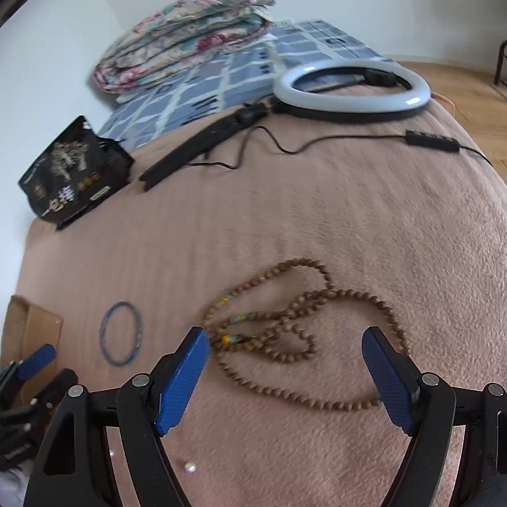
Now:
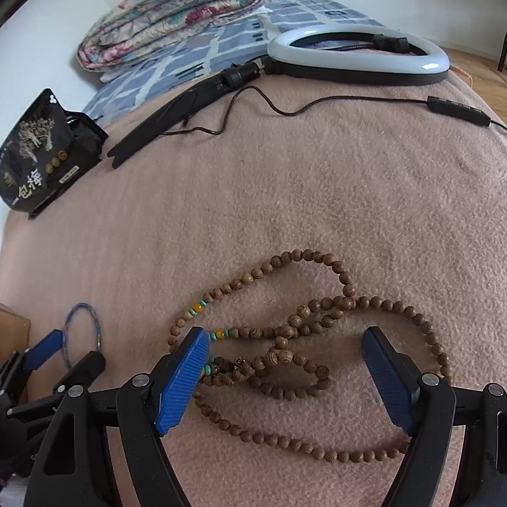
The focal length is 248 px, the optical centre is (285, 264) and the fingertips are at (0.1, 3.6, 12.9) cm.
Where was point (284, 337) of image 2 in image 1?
[286, 316]
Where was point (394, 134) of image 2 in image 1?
[374, 167]
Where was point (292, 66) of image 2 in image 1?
[294, 107]
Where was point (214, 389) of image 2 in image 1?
[236, 355]
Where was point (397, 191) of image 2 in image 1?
[371, 215]
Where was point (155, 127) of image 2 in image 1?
[181, 158]
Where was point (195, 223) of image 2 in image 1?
[221, 239]
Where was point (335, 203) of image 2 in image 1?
[323, 224]
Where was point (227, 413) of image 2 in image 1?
[244, 373]
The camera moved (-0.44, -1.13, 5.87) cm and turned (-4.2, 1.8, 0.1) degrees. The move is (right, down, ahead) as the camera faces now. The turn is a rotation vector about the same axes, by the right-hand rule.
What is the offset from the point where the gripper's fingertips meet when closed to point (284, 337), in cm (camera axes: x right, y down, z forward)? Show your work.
Match in image 1: (286, 316)
Lens distortion: small
Without the rotation = (286, 316) rotated by (4.2, -1.8, -0.1) degrees = (278, 297)
Parallax in y = 297 - 337 = -40 px
Pixels from centre = 297 - 264 = 33 px
Depth = (focal length * move down - pixels from centre * move ahead) / parallax = (248 * (-1.13) - 33 * 5.87) / (-40) = (-280.24 - 193.71) / (-40) = -473.95 / (-40) = 11.8 cm
Right of the camera = (x - centre x) * depth / focal length = (284 - 285) * 11.8 / 248 = 0.0 cm
Down from the camera = (y - centre y) * depth / focal length = (337 - 264) * 11.8 / 248 = 3.5 cm
From the fingertips = (right, down, depth) - fingertips = (0.0, 3.5, 11.8) - (0.1, 3.6, 12.9) = (-0.1, -0.1, -1.1) cm
Between the fingers? yes
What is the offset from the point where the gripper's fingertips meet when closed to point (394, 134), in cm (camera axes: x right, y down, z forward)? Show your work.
Match in image 1: (374, 167)
Lens distortion: too large to triangulate
Depth: about 16.2 cm
Right of the camera: about 8.6 cm
Down from the camera: about -10.2 cm
From the fingertips = (right, down, depth) - fingertips = (8.6, -10.2, 16.2) - (0.1, 3.6, 12.9) = (8.5, -13.8, 3.3) cm
Between the fingers? no
